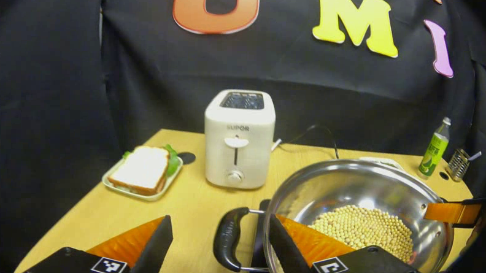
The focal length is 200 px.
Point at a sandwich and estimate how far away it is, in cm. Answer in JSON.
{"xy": [138, 176], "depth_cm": 28.4}
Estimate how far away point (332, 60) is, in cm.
46.4
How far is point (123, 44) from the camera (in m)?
0.474
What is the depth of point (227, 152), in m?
0.288
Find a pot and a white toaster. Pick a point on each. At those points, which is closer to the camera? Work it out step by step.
Pot: at (340, 182), depth ≈ 23.3 cm
White toaster: at (239, 111), depth ≈ 28.0 cm
Comparison: 23.3 < 28.0
Closer: pot
